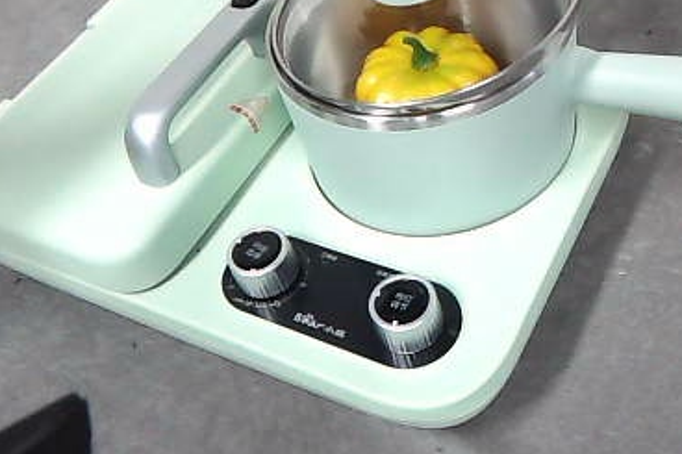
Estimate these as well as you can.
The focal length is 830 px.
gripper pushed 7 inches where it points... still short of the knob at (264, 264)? yes
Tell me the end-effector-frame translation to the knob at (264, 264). left: 2.7 inches, down: 4.0 inches, forward: 11.1 inches
